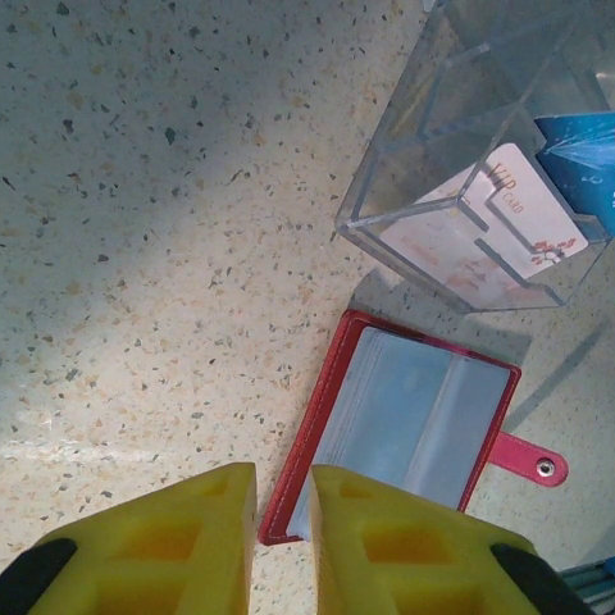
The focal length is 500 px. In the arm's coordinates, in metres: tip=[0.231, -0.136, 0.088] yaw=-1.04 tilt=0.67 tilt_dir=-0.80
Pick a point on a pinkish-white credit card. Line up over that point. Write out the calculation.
Pinkish-white credit card: at (520, 231)
Spot straight below the gripper: (126, 353)
Gap right in the picture ≈ 0.141 m
Gap up in the picture ≈ 0.029 m
Picture right, in the arm's axes = (cos(yaw), sin(yaw)) = (cos(-1.04), sin(-1.04)) = (0.506, -0.862)
Picture up, in the arm's axes = (-sin(yaw), cos(yaw)) = (0.862, 0.506)
Move = gap right * picture right + gap up * picture up = 0.141 * (0.506, -0.862) + 0.029 * (0.862, 0.506) = (0.096, -0.107) m
Goal = tip + move = (0.231, -0.136) + (0.096, -0.107) = (0.327, -0.243) m
Distance to move = sqrt(0.096^2 + (-0.107)^2) = 0.144 m
Already lined up (within 0.02 m)? 0.144 >= 0.02, so no
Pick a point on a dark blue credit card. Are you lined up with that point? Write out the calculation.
Dark blue credit card: at (614, 173)
Spot straight below the gripper: (126, 353)
Gap right in the picture ≈ 0.150 m
Gap up in the picture ≈ 0.051 m
Picture right, in the arm's axes = (cos(yaw), sin(yaw)) = (cos(-1.04), sin(-1.04)) = (0.506, -0.862)
Picture up, in the arm's axes = (-sin(yaw), cos(yaw)) = (0.862, 0.506)
Move = gap right * picture right + gap up * picture up = 0.150 * (0.506, -0.862) + 0.051 * (0.862, 0.506) = (0.120, -0.103) m
Goal = tip + move = (0.231, -0.136) + (0.120, -0.103) = (0.351, -0.239) m
Distance to move = sqrt(0.120^2 + (-0.103)^2) = 0.158 m
Lined up (within 0.02 m)? 0.158 >= 0.02, so no
